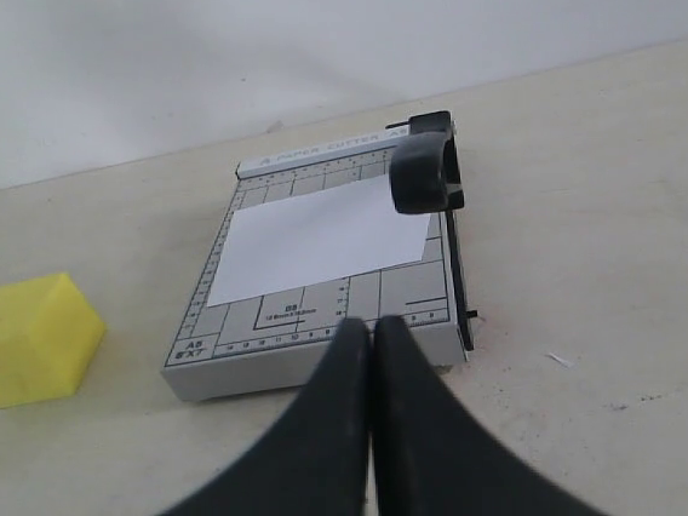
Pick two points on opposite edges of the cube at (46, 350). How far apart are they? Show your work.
True size ~ 8.5 cm
Edges: (46, 276), (46, 399)
Apparent size = 399 - 276 = 123 px
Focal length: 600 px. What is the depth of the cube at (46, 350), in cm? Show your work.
Depth = focal length * true size / apparent size = 600 * 8.5 / 123 = 41.5 cm
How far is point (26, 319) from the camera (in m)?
0.400
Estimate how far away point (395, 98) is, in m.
0.644
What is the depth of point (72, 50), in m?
0.629
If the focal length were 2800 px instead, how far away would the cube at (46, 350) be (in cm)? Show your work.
Depth = focal length * true size / apparent size = 2800 * 8.5 / 123 = 193.5 cm
